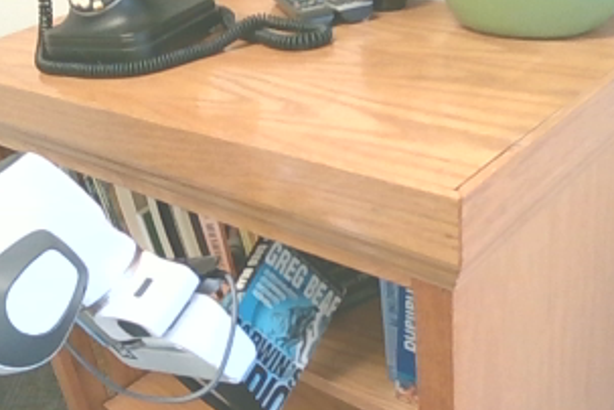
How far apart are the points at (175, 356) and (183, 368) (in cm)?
2.0
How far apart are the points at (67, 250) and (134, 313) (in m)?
0.076
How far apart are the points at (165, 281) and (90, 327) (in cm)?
8.2
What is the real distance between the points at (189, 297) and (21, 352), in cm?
14.2
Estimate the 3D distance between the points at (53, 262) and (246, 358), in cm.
17.8
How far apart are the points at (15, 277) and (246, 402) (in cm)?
27.8
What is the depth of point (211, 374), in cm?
69.0
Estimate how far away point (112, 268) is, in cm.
66.7
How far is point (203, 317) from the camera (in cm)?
66.0
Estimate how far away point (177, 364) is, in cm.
72.4
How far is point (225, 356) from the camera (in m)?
0.665
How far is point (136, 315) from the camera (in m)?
0.652
